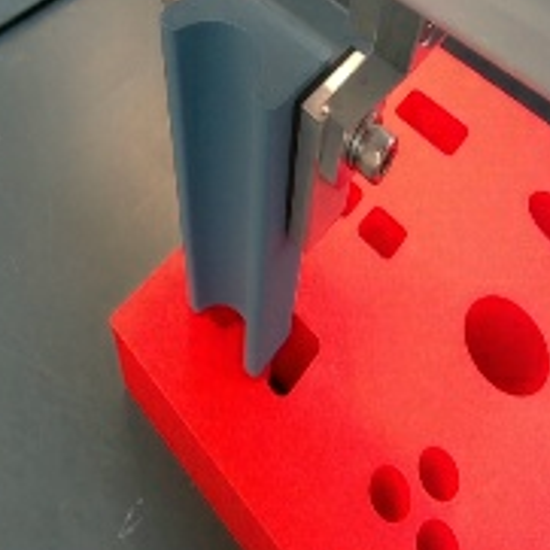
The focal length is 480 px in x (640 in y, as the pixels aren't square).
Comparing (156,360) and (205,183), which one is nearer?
(205,183)

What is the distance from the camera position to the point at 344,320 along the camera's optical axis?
20.2 centimetres

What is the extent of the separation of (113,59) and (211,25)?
24.2cm

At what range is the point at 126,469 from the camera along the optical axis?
0.213 metres

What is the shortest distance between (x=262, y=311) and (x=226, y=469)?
0.159 feet

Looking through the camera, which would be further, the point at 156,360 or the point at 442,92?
the point at 442,92

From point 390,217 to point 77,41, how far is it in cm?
24.7

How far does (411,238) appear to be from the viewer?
22.5 cm

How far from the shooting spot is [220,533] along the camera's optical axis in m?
0.208

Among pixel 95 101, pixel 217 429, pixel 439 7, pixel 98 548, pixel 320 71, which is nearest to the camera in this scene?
pixel 439 7

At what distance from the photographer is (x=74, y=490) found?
20.6 cm

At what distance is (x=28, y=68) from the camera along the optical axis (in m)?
0.312

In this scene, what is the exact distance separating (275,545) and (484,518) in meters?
0.075

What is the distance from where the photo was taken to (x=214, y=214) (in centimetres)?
15.4

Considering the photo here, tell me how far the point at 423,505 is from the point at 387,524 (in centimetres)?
1.5

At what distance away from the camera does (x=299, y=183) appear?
0.121 metres

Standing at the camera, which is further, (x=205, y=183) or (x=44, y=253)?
(x=44, y=253)

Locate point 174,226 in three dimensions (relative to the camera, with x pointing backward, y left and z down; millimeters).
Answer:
(-273, 59, -21)

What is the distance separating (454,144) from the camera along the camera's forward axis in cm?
27.2

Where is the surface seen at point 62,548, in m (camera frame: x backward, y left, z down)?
(-0.196, 0.090, 0.087)

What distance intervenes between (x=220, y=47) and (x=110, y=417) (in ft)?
0.504

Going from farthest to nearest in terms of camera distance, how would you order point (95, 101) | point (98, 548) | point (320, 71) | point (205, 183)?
point (95, 101), point (98, 548), point (205, 183), point (320, 71)

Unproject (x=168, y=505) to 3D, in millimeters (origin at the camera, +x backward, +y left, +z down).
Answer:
(-209, 47, 77)
